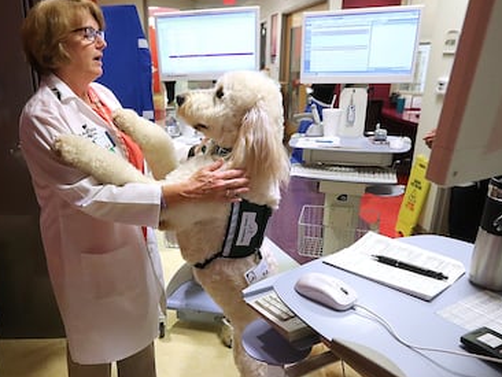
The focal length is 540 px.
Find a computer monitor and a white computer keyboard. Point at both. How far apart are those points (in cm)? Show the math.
Computer monitor: pixel (360, 45), depth ≈ 248.8 cm
White computer keyboard: pixel (347, 173), depth ≈ 232.4 cm
Gap across the image ≈ 61.6 cm
Depth gap = 248.8 - 232.4 = 16.4 cm
Total distance = √(gap across the image² + depth gap²) = √(61.6² + 16.4²) = 63.7 cm
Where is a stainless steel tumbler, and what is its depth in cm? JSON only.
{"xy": [499, 233], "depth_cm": 100.7}
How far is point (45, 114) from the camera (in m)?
1.342
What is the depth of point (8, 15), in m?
1.938
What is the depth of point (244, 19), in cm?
251.4
